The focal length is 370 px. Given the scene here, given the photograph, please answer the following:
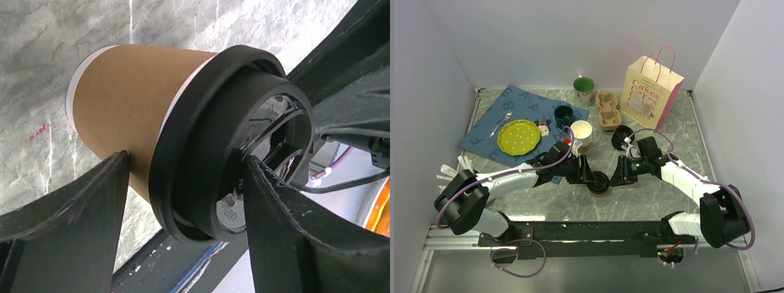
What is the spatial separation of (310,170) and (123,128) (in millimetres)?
389

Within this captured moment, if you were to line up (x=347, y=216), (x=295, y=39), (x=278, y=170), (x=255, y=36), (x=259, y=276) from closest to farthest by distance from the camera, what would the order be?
1. (x=259, y=276)
2. (x=278, y=170)
3. (x=255, y=36)
4. (x=295, y=39)
5. (x=347, y=216)

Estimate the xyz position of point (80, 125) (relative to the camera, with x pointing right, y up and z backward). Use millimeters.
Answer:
(-55, 10, -176)

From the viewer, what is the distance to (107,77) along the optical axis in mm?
166

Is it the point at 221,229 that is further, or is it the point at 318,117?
the point at 318,117

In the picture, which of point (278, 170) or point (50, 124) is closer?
point (278, 170)

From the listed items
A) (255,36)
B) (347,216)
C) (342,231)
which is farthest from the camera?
(347,216)

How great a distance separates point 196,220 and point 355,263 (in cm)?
9.1

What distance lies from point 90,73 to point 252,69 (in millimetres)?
82

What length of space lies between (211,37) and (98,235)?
18.8 centimetres

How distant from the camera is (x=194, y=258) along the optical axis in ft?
1.119

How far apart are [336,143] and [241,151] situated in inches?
16.78

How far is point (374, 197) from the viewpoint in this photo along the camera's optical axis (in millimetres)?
712

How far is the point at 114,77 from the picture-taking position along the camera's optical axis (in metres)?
0.162

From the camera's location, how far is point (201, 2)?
240 millimetres

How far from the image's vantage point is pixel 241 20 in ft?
0.909

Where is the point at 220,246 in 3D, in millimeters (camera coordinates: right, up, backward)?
(25, -97, -362)

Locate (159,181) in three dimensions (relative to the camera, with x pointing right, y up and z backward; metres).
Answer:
(-0.012, -0.012, -0.129)

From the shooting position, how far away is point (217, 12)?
0.255m

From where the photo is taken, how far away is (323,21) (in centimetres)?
37.6

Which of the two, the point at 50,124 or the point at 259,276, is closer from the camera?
the point at 259,276

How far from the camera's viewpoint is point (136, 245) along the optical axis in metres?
0.279

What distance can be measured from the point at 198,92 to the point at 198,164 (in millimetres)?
25
